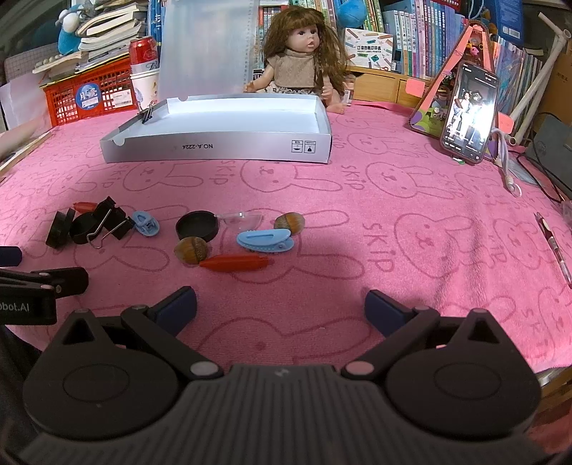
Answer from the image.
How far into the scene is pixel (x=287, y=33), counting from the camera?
40.6 cm
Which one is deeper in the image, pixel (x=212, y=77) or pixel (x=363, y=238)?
pixel (x=212, y=77)
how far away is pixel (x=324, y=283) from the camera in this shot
16.8 cm
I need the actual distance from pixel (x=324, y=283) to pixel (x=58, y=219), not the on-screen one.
22.0 cm
